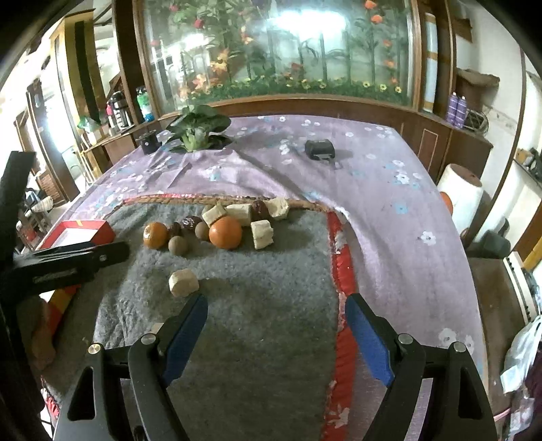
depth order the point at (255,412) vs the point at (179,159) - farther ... point at (179,159)
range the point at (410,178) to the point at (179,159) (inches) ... 18.8
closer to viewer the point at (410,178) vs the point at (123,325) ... point at (123,325)
